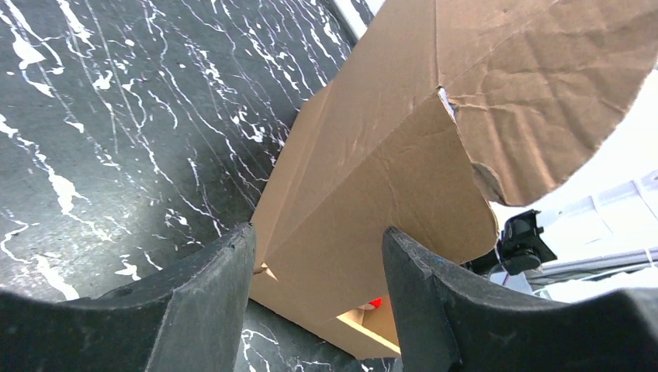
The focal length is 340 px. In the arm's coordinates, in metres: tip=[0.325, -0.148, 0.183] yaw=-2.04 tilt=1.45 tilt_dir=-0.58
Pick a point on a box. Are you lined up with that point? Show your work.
Box: at (398, 158)
Going straight down, the gripper lands at: (168, 291)
Gap right in the picture ≈ 0.006 m
Gap up in the picture ≈ 0.020 m
Picture right, in the arm's axes = (cos(yaw), sin(yaw)) = (cos(-2.04), sin(-2.04)) = (-0.452, -0.892)
Picture up, in the arm's axes = (-sin(yaw), cos(yaw)) = (0.892, -0.452)
Move = gap right × picture right + gap up × picture up = 0.006 × (-0.452, -0.892) + 0.020 × (0.892, -0.452) = (0.015, -0.014) m
New position = tip + move = (0.325, -0.148) + (0.015, -0.014) = (0.340, -0.162) m
Length of the move = √(0.015² + (-0.014)²) = 0.021 m
Lined up (within 0.02 m)? 0.021 ≥ 0.02, so no
